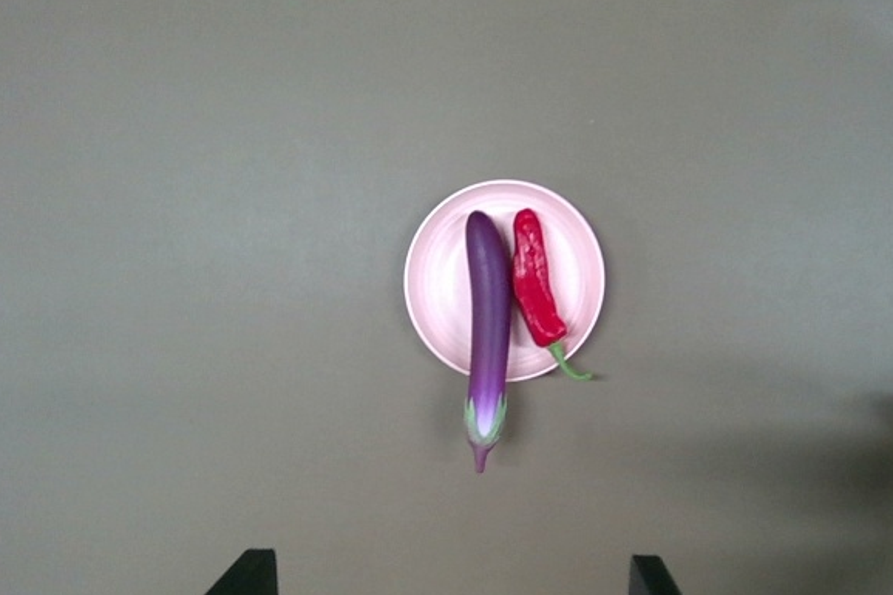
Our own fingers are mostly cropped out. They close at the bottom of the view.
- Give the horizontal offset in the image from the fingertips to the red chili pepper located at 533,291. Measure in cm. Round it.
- right 5 cm
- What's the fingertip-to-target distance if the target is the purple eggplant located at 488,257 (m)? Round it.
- about 0.44 m
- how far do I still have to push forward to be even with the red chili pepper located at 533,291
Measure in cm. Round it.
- about 43 cm
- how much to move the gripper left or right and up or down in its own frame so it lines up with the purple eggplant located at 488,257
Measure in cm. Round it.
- right 1 cm, up 13 cm
